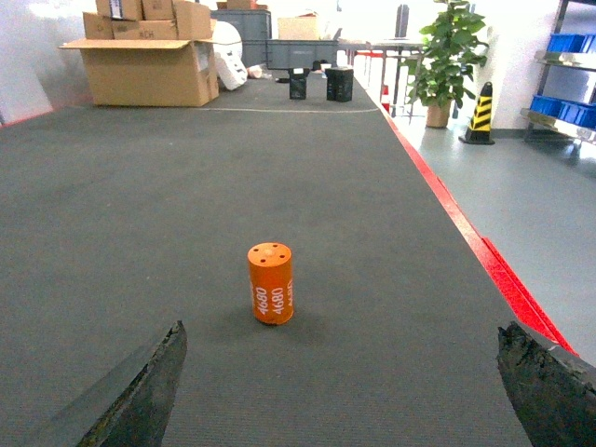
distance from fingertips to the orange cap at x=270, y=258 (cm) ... 27.0
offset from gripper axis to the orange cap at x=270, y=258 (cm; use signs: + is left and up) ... (4.5, -13.6)
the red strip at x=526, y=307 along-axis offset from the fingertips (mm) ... 250
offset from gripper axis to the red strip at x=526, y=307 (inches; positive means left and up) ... (-9.5, -8.5)
